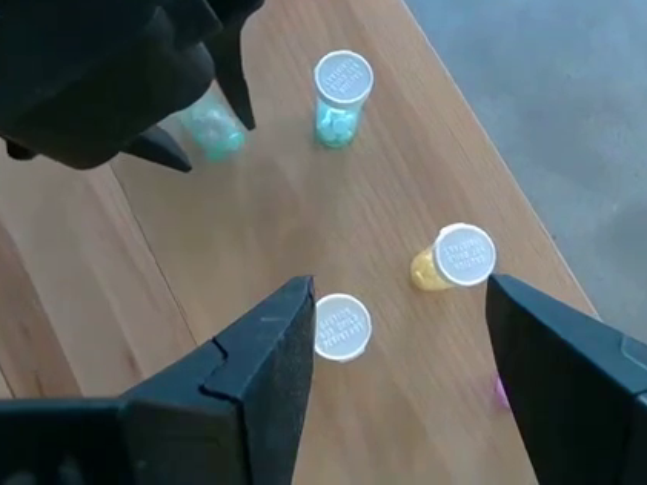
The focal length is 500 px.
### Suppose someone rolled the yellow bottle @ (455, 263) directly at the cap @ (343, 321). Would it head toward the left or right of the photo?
left

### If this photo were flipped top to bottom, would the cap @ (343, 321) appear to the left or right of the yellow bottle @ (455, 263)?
left

